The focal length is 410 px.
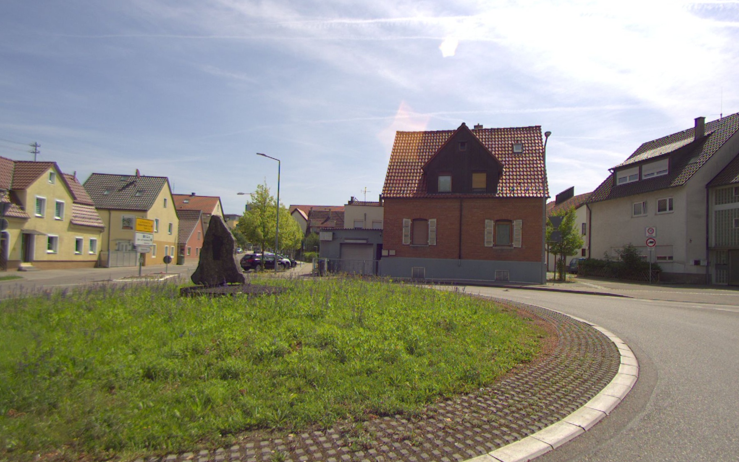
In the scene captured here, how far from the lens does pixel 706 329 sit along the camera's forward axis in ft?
26.8

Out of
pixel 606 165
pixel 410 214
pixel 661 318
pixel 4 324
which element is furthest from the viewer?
pixel 606 165

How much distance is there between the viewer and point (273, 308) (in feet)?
22.6

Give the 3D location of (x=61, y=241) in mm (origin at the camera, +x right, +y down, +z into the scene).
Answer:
(-23317, 747, 31349)

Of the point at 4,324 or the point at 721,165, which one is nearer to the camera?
the point at 4,324

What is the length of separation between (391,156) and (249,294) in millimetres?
21753

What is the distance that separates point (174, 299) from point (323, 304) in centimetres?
277

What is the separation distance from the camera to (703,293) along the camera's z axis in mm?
17513

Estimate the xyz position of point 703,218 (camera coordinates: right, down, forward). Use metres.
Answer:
(21.90, -0.77, 27.10)

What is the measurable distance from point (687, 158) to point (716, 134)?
236 cm

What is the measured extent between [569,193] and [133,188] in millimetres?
48521

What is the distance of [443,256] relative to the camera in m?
24.4

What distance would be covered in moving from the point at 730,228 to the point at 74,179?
4890 cm

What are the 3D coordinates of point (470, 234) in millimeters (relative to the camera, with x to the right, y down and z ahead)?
(5909, 182, 24093)

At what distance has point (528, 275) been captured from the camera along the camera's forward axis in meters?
23.1

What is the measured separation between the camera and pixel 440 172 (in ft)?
81.9

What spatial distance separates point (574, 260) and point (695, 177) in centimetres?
1023

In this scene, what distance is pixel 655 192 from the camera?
29.0 metres

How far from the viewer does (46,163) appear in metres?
29.9

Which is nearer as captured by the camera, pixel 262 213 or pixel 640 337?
pixel 640 337

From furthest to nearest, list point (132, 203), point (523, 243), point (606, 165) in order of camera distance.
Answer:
point (132, 203)
point (606, 165)
point (523, 243)

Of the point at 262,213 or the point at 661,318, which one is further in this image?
the point at 262,213

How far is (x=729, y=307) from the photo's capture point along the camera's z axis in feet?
42.3
